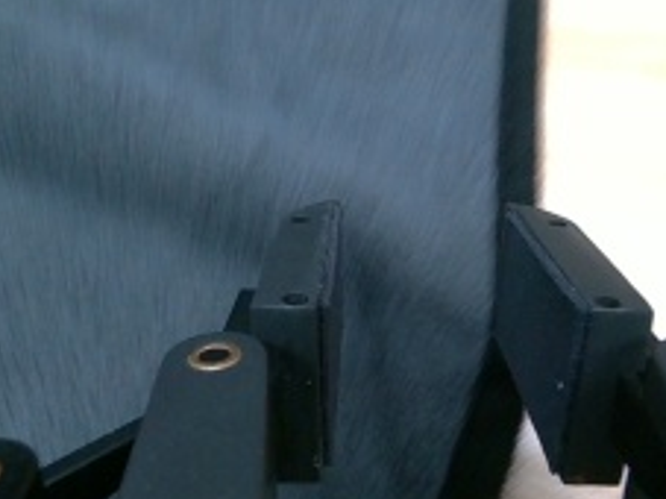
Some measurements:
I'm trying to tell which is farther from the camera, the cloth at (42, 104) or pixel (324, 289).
The cloth at (42, 104)
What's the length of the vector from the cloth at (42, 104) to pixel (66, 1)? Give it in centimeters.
3.5 centimetres
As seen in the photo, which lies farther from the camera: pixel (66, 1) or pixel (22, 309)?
Pixel (66, 1)
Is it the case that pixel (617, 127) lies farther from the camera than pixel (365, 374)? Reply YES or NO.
YES
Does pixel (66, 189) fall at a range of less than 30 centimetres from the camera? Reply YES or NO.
YES
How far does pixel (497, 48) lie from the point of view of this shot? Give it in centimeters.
16.3 centimetres
